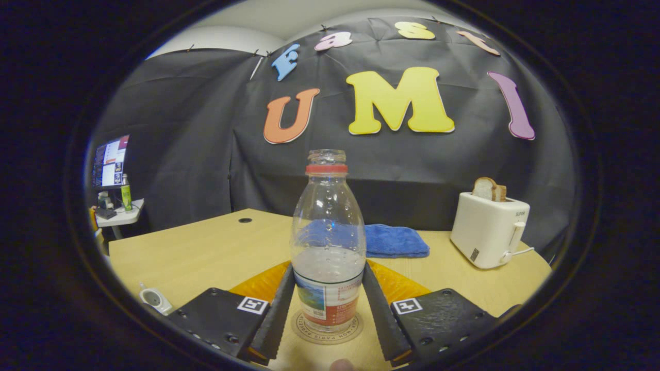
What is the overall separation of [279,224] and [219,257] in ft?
0.944

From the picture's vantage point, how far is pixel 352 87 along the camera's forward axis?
53.7cm

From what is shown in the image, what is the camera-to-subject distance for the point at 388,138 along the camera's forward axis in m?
0.483

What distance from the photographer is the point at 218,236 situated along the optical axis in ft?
1.339

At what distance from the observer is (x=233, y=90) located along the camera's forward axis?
2.884ft

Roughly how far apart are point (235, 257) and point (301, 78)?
0.939 m

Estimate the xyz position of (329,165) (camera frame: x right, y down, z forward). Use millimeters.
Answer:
(-2, -19, 112)

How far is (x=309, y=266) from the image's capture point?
0.336ft

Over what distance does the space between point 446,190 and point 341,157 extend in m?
0.441

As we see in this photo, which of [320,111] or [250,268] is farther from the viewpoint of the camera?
[320,111]

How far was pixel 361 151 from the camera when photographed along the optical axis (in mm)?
532

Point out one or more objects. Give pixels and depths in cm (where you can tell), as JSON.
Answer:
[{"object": "bottle", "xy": [328, 242], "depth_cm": 10.3}, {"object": "coaster", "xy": [304, 330]}]

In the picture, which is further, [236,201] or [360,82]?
[236,201]

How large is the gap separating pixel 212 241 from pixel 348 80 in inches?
32.64

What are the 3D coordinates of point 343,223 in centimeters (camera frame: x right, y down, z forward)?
(0.8, 2.6, 10.8)

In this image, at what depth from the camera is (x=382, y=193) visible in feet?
1.657

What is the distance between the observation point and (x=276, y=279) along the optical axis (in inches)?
3.90

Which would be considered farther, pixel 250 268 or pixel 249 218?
pixel 249 218
